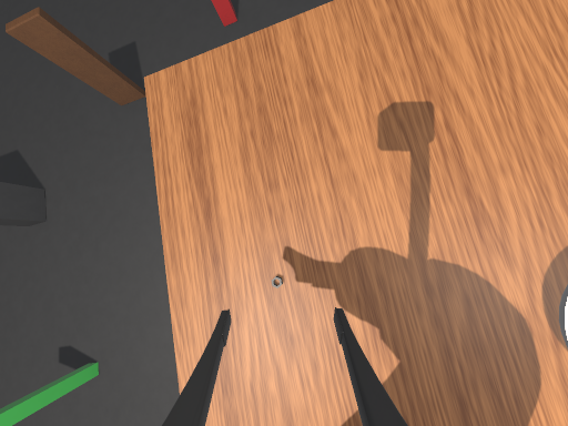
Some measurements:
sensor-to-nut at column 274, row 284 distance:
8.3 inches.
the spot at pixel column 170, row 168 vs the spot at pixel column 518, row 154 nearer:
The spot at pixel column 518, row 154.
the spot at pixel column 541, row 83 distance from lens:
7.3 inches.
